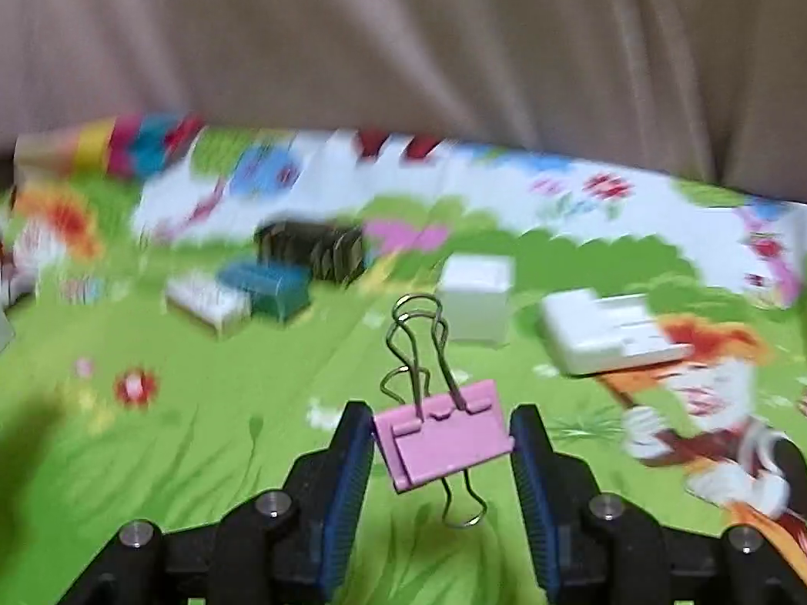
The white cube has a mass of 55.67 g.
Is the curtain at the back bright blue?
No, the curtain at the back is a greyish brown.
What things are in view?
Binder clips, gripper jaws, small blocks, white objects, printed cloth, curtain
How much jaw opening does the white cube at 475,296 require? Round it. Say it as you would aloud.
Four centimetres.
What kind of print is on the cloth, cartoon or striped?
Cartoon
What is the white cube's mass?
55.67 g
